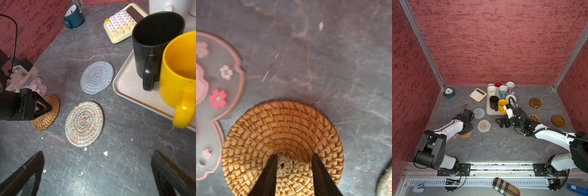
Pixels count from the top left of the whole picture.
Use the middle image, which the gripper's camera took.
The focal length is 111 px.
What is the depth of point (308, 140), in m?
0.09
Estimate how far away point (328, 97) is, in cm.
9.6
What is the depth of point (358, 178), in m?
0.11
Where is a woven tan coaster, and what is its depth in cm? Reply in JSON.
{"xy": [283, 125], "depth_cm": 9.2}
